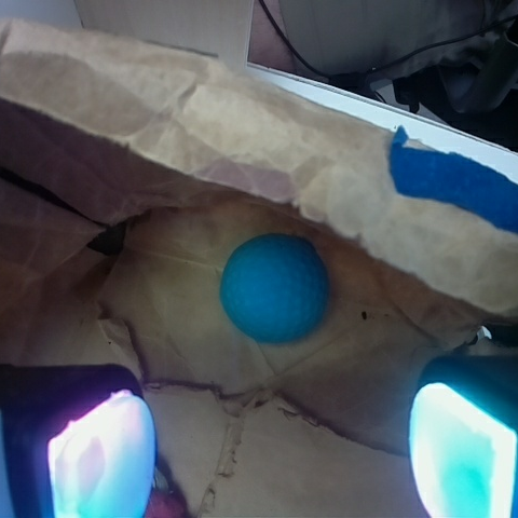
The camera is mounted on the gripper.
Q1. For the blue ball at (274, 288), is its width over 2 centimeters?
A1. Yes

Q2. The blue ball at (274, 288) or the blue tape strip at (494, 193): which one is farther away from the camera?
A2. Comparing the blue ball at (274, 288) with the blue tape strip at (494, 193), the object at greater depth is the blue ball.

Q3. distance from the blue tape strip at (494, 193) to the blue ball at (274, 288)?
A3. distance from the blue tape strip at (494, 193) to the blue ball at (274, 288) is roughly 7.8 centimeters

